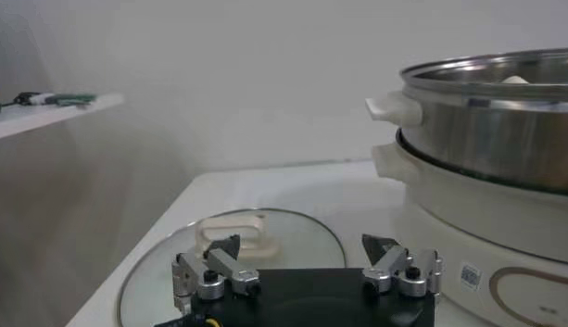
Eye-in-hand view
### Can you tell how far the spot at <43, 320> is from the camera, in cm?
96.2 cm

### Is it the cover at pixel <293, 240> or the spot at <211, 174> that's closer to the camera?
the cover at pixel <293, 240>

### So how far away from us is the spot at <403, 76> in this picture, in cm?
30.3 cm

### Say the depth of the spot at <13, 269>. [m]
0.884 m

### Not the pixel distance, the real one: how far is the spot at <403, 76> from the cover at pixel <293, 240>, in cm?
25.8 cm

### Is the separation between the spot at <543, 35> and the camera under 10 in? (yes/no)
no

